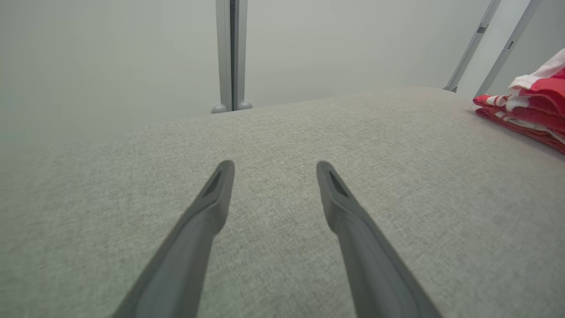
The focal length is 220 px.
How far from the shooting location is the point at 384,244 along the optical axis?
0.209 feet

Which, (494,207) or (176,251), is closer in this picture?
(176,251)

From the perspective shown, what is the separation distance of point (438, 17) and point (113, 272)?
1048 mm

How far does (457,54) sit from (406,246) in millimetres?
1163

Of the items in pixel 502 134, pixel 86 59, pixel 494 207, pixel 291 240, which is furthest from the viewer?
pixel 86 59

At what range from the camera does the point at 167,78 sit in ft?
1.498

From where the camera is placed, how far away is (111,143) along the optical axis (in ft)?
0.634

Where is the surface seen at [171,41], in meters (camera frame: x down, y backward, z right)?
(-0.221, -0.424, -0.221)

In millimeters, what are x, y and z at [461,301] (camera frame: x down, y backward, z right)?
(75, -102, 89)

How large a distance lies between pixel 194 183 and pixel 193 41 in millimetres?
404

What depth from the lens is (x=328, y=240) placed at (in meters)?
0.123

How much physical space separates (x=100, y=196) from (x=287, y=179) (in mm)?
125

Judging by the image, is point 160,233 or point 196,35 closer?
point 160,233

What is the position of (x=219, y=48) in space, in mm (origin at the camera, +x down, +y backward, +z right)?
(-230, -478, -142)

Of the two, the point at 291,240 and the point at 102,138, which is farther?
the point at 102,138

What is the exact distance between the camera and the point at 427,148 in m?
0.217

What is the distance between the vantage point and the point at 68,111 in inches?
15.69

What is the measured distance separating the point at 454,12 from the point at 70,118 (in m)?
1.195

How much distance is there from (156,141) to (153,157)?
0.089ft

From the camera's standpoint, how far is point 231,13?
0.465m

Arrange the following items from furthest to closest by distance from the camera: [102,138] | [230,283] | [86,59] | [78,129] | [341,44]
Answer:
[341,44] → [78,129] → [86,59] → [102,138] → [230,283]

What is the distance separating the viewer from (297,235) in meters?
0.124

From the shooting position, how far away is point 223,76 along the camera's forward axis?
1.699 feet
